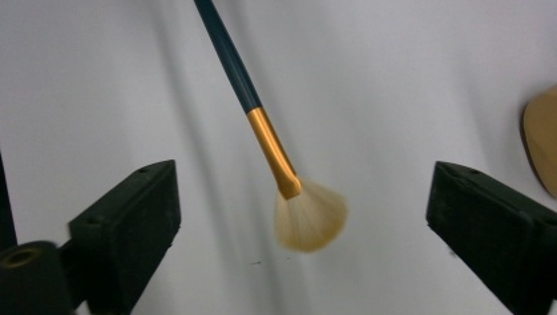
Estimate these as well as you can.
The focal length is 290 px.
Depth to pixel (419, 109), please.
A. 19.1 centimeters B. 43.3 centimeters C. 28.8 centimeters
A
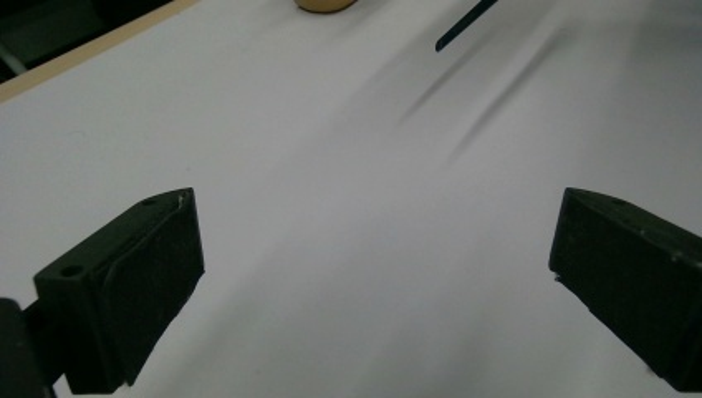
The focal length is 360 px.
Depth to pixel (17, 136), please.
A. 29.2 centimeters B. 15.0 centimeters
A
